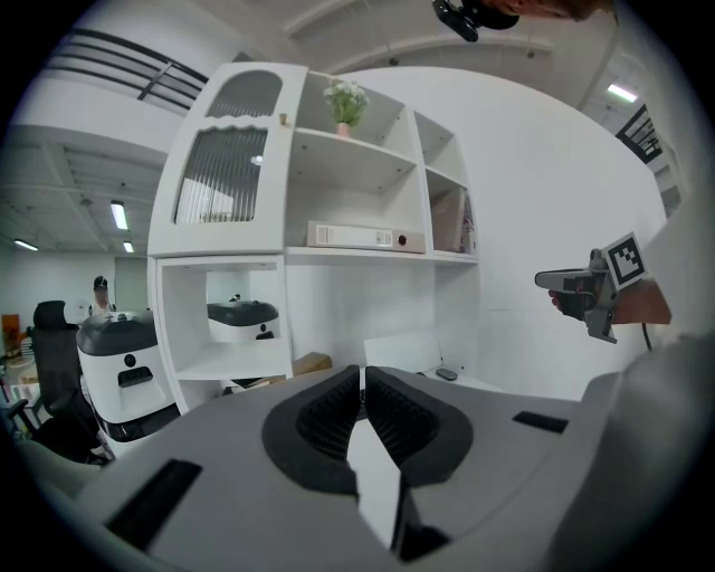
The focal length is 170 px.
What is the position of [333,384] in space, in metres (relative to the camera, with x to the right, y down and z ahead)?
(-0.013, 0.052, 0.079)

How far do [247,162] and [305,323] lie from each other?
46.34 inches

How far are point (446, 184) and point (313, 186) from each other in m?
0.517

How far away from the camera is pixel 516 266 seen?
66.4 cm

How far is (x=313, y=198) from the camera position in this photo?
0.574 meters

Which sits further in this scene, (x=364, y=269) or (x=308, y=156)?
(x=364, y=269)

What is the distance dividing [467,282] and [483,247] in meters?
0.265

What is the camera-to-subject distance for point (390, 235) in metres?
0.418

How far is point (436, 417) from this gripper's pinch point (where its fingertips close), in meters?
0.063

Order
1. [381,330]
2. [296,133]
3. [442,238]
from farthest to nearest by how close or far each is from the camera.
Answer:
[381,330] → [442,238] → [296,133]

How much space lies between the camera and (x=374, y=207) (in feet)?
2.196

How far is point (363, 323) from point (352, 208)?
0.697 m

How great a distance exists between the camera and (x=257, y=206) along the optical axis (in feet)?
0.945

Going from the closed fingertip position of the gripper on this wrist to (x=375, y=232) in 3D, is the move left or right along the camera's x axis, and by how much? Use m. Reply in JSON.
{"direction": "right", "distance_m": 0.032}

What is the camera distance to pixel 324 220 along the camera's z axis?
23.32 inches

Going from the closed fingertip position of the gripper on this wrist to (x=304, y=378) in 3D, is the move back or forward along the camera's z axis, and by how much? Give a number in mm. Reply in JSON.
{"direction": "back", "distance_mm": 23}

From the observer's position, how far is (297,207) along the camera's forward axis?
55.4 cm

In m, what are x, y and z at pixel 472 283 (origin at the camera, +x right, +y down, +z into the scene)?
(0.468, -0.003, 0.629)

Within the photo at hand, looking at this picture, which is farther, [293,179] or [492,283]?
[492,283]

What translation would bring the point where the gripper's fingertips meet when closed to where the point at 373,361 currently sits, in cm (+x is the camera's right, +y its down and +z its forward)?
(5.1, 27.0, 55.4)

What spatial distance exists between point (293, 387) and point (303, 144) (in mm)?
537

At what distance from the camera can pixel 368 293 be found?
1.036 meters

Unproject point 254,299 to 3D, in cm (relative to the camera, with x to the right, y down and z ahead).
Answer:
(-114.4, 17.5, 165.8)

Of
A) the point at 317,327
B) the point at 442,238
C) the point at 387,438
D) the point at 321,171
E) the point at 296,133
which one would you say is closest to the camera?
the point at 387,438

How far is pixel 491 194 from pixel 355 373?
3.483ft

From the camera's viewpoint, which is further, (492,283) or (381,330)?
(381,330)

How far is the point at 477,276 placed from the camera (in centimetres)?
60.4
